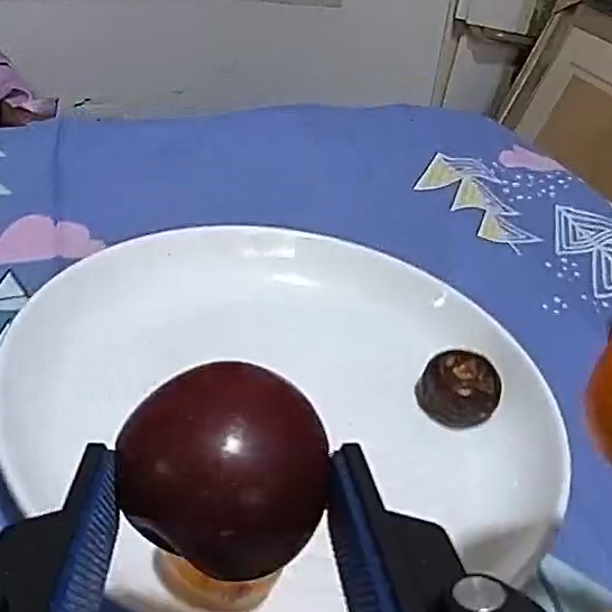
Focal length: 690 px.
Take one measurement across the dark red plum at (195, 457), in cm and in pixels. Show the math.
True size ~ 4.0 cm
Edge pixels: (137, 408), (304, 548)
Size in the image = sqrt((304 - 137)**2 + (548 - 408)**2) = 218 px
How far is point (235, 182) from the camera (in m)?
0.50
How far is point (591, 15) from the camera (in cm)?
130.5
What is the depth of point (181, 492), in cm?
11.1
